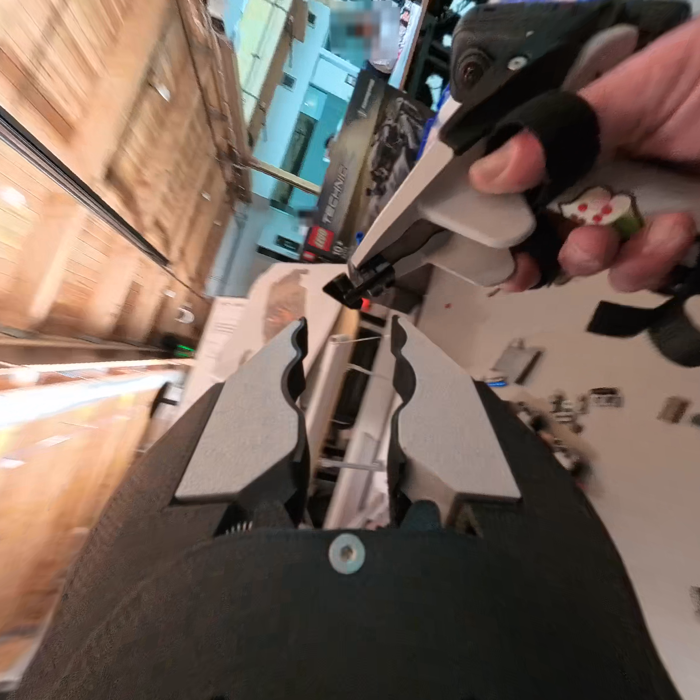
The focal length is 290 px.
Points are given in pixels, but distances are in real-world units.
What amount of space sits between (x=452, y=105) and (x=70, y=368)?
3.34 meters

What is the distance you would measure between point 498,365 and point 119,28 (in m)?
4.97

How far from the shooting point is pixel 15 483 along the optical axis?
363.6 centimetres

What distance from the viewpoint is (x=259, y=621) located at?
42 millimetres

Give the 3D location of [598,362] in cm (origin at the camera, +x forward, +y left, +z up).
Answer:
(24.1, -20.4, -1.1)

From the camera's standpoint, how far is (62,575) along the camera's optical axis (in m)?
4.91

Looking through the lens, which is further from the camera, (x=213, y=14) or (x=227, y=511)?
(x=213, y=14)

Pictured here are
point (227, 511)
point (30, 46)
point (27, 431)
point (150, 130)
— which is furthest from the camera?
point (150, 130)

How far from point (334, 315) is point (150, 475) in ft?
1.20

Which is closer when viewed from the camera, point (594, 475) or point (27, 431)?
point (594, 475)

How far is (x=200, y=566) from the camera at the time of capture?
48 millimetres

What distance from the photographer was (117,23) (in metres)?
3.00

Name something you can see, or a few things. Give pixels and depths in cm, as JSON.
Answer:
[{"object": "table", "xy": [568, 348], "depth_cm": 27.0}]

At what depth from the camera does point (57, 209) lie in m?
2.85

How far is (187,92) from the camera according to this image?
14.085 ft

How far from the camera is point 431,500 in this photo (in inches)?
2.59

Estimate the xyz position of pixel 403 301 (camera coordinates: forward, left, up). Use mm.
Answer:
(614, -112, 101)

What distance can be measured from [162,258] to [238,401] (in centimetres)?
546.6
